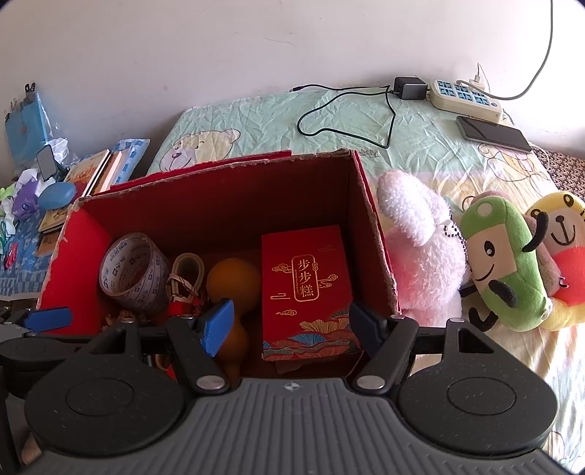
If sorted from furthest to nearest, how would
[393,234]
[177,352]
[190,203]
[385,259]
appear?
[190,203]
[393,234]
[385,259]
[177,352]

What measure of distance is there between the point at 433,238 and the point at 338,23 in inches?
20.00

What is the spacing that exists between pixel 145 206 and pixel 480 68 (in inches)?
28.05

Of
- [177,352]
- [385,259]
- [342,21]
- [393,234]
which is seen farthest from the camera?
[342,21]

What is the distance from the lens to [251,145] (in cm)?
45.2

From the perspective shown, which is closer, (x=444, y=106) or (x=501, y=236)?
(x=501, y=236)

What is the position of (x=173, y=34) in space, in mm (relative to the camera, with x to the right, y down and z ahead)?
(-258, -437, 425)

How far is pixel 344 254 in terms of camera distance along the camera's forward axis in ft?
0.84

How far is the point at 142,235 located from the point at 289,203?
17.3 centimetres

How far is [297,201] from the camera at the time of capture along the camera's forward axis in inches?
10.12

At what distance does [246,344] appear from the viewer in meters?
0.23

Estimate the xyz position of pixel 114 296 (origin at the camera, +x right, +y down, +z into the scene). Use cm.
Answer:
(-18.8, 6.2, 23.7)

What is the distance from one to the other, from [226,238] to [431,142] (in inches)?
14.61

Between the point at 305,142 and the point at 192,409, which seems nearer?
the point at 192,409

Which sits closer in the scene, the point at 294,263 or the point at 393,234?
the point at 393,234

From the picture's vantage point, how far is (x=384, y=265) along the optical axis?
0.15 meters

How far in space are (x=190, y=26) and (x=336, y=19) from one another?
0.994 ft

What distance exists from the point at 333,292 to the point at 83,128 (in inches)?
32.47

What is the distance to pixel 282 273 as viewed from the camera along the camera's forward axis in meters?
0.25

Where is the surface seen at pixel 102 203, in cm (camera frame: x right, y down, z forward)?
(-20.4, -3.5, 23.8)

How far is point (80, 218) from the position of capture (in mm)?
235

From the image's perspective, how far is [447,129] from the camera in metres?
0.43

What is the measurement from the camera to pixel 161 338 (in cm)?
8.2
